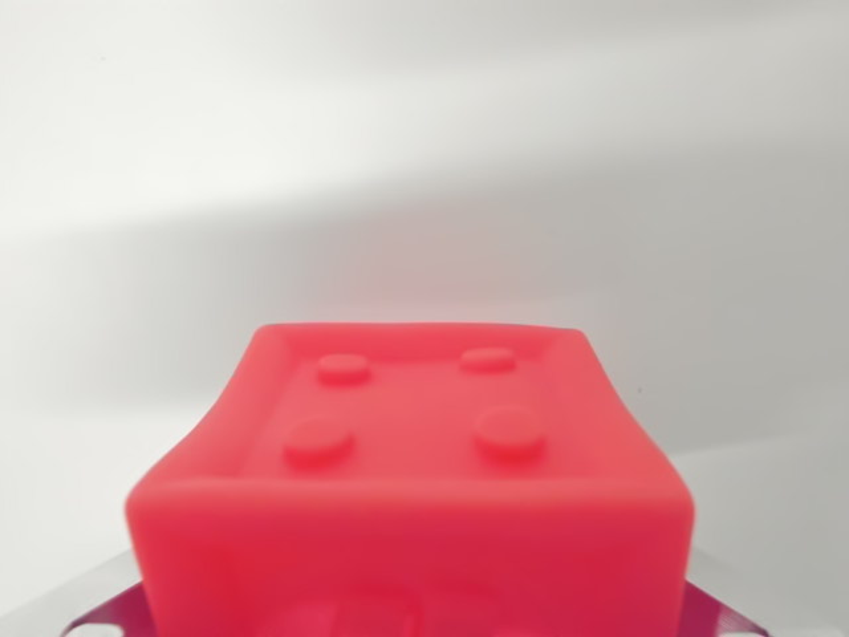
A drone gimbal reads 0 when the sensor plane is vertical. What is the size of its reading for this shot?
73 degrees
